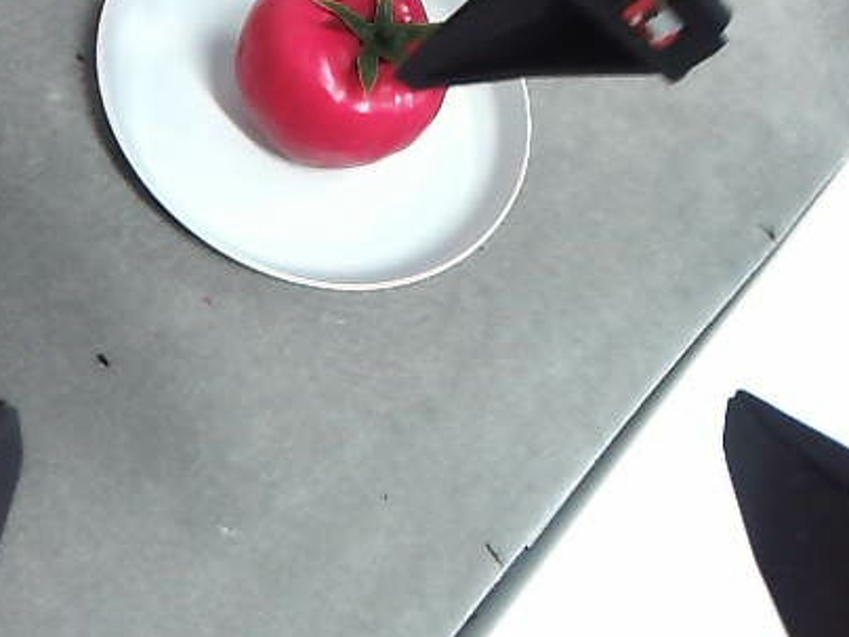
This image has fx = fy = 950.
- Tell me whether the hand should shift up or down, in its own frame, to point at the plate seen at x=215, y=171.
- Down
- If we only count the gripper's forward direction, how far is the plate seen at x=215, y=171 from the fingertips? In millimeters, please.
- 252 millimeters
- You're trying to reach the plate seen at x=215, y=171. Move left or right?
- Left
